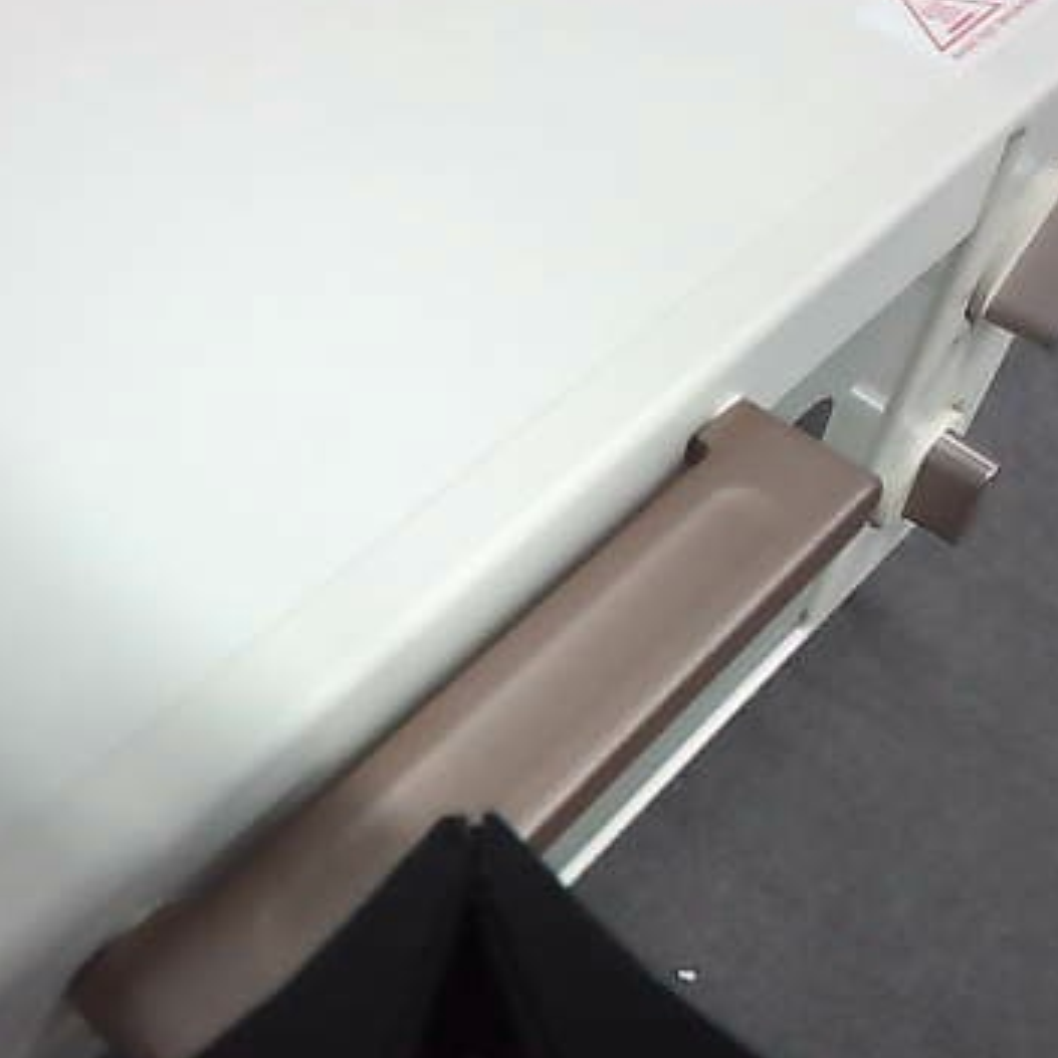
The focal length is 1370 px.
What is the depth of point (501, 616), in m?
0.194
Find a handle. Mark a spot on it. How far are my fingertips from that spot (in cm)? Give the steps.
Where the fingertips would meet: pixel (480, 915), depth ≈ 12.3 cm
Handle: pixel (522, 736), depth ≈ 18.3 cm
Forward = object depth - fingertip depth = 18.3 - 12.3 = 6.0 cm
Right of the fingertips ≈ 0.6 cm
Down from the fingertips ≈ -0.9 cm
Distance = √(forward² + right² + down²) = √(6.0² + 0.6² + (-0.9)²) = 6.1 cm
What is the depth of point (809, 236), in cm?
22.5
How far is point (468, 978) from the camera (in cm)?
11.2
